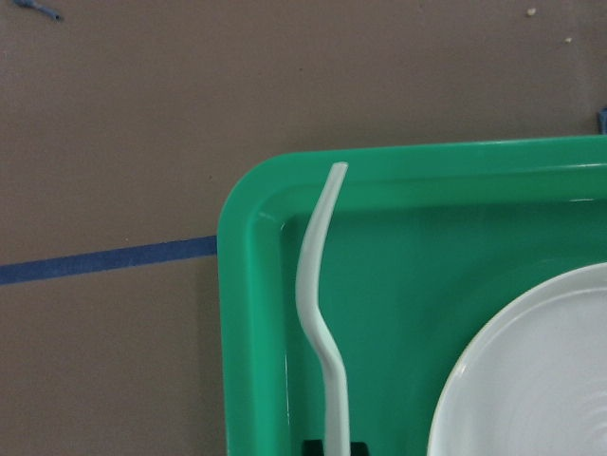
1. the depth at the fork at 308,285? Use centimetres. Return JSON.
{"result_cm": 21.4}
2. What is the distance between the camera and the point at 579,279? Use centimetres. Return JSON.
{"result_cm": 19.8}
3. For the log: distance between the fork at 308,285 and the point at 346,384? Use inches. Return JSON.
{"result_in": 2.0}
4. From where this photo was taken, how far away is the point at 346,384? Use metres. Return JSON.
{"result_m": 0.211}
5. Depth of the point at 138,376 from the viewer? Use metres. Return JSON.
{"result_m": 0.224}
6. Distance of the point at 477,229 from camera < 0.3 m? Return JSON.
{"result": true}
